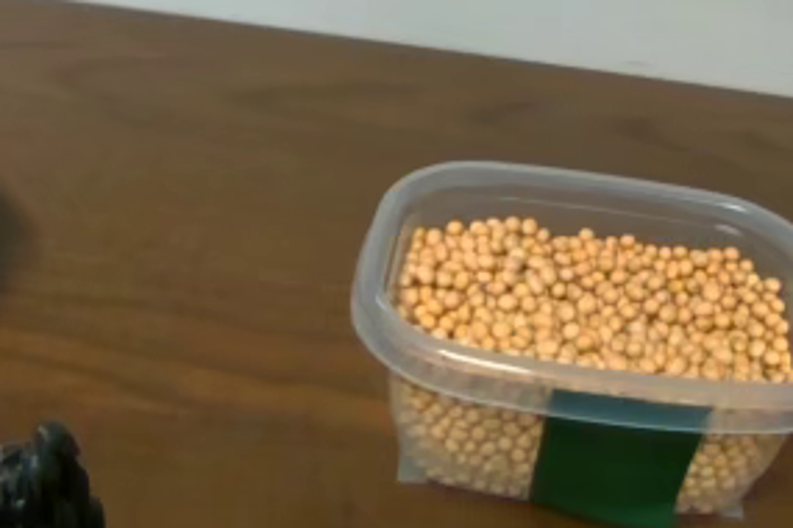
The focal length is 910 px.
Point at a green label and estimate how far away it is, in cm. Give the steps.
Position in the image: (610, 468)
Endpoints: (544, 439), (684, 474)
Apparent size = √((684 − 544)² + (474 − 439)²) = 144 px
Physical size ≈ 4.5 cm
Distance = focal length × physical size ÷ apparent size = 910 × 4.5 ÷ 144 = 28.4 cm
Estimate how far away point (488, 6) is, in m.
0.601
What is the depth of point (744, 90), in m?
0.635
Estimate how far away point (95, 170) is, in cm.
44.2
